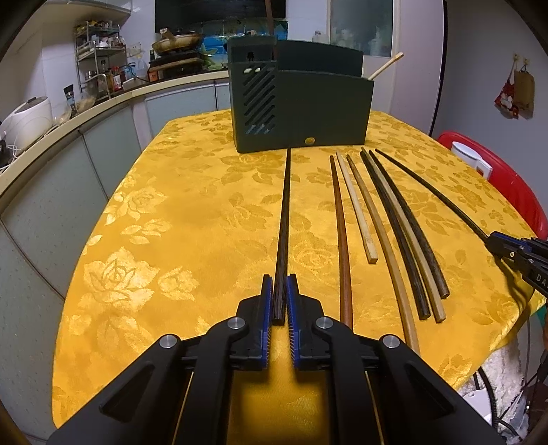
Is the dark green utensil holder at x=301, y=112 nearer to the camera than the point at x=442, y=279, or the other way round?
the point at x=442, y=279
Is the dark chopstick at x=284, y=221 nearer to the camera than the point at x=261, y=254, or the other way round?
the point at x=261, y=254
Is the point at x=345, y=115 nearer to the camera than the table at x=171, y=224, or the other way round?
the table at x=171, y=224
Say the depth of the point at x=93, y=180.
roughly 56.1 centimeters
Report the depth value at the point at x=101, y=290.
roughly 12.4 centimeters
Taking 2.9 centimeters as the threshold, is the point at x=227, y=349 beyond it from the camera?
yes
